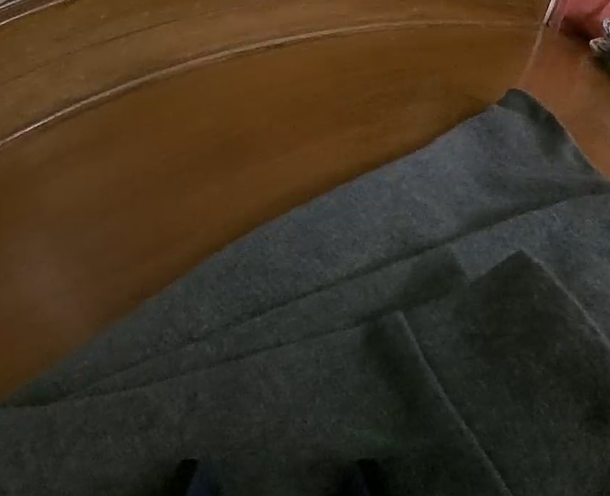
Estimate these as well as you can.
**Which of the two, the surface at column 297, row 263 or the surface at column 460, row 192, is further from the camera? Use a full sentence.**
Comparing the surface at column 460, row 192 and the surface at column 297, row 263, the more distant object is the surface at column 460, row 192.

**Tell me how far into the scene the surface at column 37, row 210 sits, measured from the camera. Roughly is fine. Use a full sentence.**
The distance between the lens and the surface at column 37, row 210 is 20 cm.

**Calculate the distance from the surface at column 37, row 210 to the wooden table at column 89, row 148. Roughly is fine. Use a full sentence.**
The segment joining the surface at column 37, row 210 and the wooden table at column 89, row 148 has a length of 5 cm.

**Find the distance between the wooden table at column 89, row 148 and the camera. Roughly is fine. Use a full sentence.**
The wooden table at column 89, row 148 appears at a camera distance of 23 cm.

